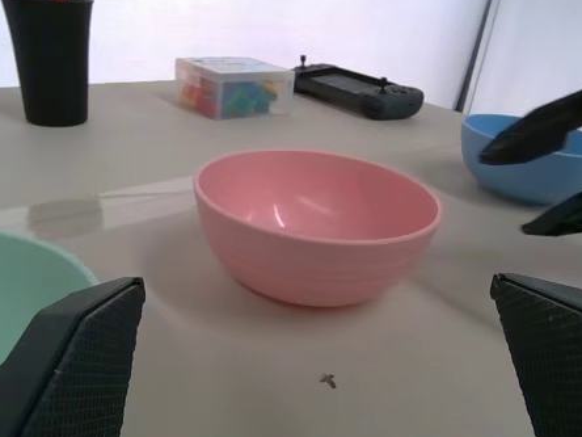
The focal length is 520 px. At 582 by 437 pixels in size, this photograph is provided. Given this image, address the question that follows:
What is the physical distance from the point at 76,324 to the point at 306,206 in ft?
0.923

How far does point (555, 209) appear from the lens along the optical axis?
289 millimetres

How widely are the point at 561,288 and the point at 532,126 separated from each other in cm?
24.6

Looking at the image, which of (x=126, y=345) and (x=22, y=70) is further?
(x=22, y=70)

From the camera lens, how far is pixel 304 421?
0.662 feet

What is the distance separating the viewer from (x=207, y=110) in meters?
0.645

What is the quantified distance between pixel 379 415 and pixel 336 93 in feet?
1.966

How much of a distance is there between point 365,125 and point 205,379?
52.8 centimetres

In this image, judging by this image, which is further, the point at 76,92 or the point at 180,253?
the point at 76,92

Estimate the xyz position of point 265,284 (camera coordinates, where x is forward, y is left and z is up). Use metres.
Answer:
(0.261, 0.013, -0.033)

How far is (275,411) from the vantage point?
20.5 centimetres

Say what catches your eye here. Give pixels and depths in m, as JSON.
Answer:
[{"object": "pink bowl", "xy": [316, 225], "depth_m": 0.346}]

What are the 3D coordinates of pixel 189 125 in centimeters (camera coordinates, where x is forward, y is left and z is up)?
(59.9, 11.6, 10.6)

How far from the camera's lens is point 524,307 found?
0.094 metres

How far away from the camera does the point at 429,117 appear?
30.30 inches

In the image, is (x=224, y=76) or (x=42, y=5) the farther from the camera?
(x=224, y=76)

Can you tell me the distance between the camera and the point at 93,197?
15.14 inches

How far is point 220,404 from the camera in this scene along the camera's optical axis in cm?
20.5
